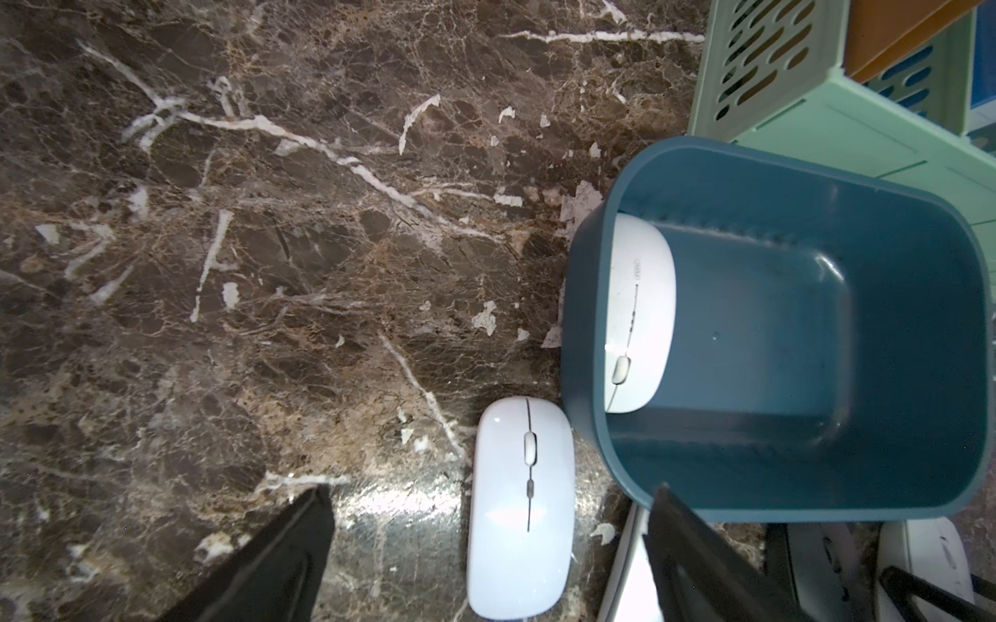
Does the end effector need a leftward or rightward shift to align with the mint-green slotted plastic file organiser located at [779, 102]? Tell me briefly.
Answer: Hmm, right.
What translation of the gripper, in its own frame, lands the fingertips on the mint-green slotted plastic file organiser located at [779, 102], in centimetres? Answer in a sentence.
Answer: In the end effector's own frame, reaching the mint-green slotted plastic file organiser located at [779, 102] takes a move of 14.9 cm to the right, 9.6 cm up and 13.9 cm forward.
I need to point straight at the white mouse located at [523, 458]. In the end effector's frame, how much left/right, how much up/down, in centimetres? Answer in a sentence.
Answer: To center the white mouse located at [523, 458] on the tool axis, the gripper moves 1.9 cm to the right and 5.9 cm down.
